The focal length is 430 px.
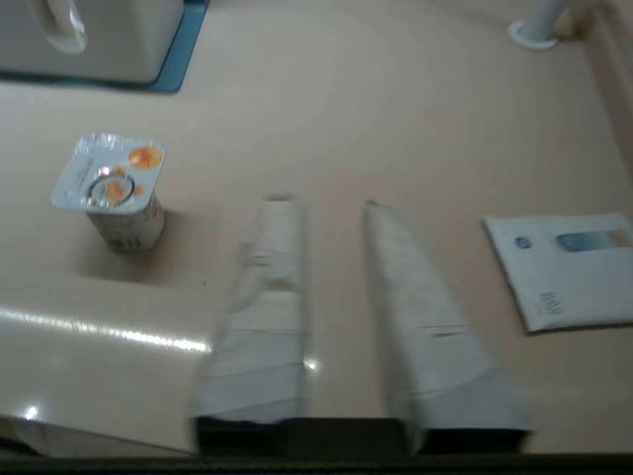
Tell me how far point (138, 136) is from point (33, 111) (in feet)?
0.341

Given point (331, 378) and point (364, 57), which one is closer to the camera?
point (331, 378)

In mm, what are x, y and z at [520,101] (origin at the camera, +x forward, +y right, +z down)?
(443, 206, -138)

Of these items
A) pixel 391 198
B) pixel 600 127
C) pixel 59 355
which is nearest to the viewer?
pixel 59 355

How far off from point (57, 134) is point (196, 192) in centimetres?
14.2

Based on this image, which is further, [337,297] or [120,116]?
[120,116]

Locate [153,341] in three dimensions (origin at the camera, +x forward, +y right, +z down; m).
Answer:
(0.276, -0.106, 0.068)

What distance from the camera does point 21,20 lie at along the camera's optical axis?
1.160ft

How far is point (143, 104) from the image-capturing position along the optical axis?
39.5 cm

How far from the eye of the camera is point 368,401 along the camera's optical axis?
0.269 m

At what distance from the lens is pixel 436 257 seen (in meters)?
0.330

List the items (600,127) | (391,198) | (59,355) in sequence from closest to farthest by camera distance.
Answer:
(59,355)
(391,198)
(600,127)

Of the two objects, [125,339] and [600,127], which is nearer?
[125,339]

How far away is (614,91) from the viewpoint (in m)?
0.441

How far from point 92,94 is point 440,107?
1.097 ft

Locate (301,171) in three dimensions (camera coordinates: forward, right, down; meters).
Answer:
(0.366, -0.014, -0.057)

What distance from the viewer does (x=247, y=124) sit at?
392 mm

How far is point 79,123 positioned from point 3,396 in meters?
0.236

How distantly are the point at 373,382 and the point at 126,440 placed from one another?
0.499 feet

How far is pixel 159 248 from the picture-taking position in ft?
1.028

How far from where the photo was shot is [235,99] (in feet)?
1.343

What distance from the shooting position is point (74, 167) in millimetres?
275

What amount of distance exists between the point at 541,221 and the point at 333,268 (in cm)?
17.6
